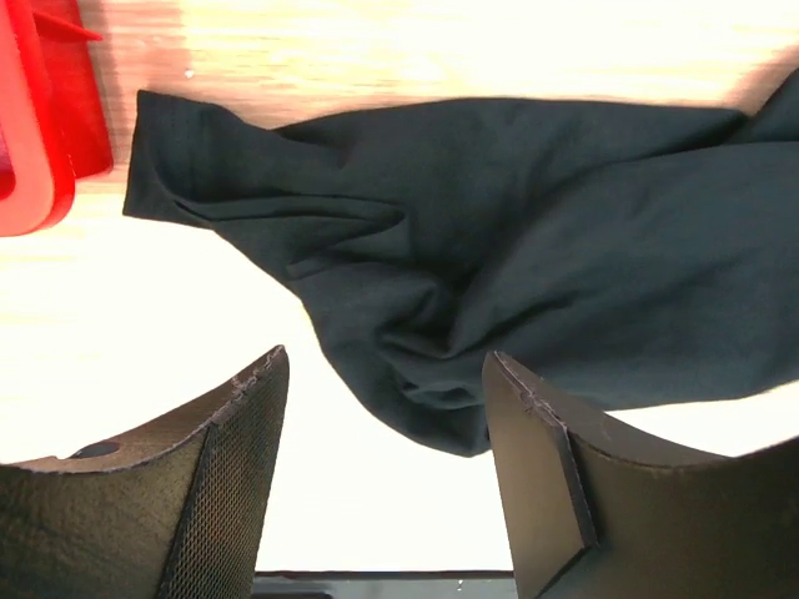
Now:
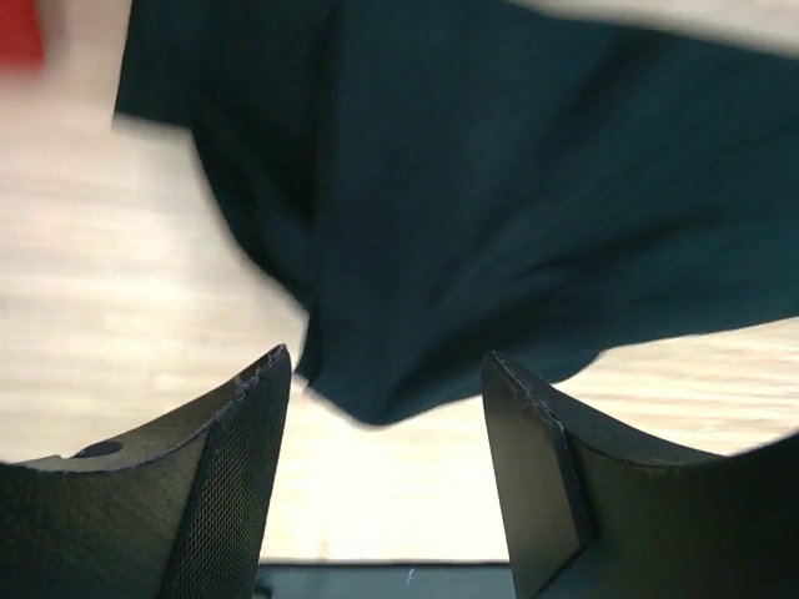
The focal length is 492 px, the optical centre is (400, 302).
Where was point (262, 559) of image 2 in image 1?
[320, 572]
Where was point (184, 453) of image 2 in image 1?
on the gripper
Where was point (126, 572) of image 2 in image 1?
on the gripper
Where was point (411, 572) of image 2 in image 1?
[460, 582]
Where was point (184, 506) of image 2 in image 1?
on the gripper
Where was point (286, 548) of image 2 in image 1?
[340, 561]
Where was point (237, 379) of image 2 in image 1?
on the gripper
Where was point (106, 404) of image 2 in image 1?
hidden
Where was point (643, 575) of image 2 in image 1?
on the gripper
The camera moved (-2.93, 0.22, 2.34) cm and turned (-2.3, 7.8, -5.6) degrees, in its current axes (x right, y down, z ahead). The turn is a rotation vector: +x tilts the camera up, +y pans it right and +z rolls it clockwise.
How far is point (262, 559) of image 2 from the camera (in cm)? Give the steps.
In image 1: (320, 572)
Lens distortion: small
Without the rotation = (320, 572) rotated by (2.3, -7.8, 5.6) degrees = (226, 543)
Disparity in x = 226 − 262 = -36 px
Pixels from centre = 226 − 400 = -174 px
Depth = (focal length × move right − pixels from centre × move ahead) ÷ disparity = (492 × (-2.93) − (-174) × 2.34) ÷ (-36) = (-1441.56 − (-407.16)) ÷ (-36) = -1034.4 ÷ (-36) = 28.7 cm
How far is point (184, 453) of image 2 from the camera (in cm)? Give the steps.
In image 1: it moves with the camera, so can't triangulate
Depth ≈ 7.6 cm
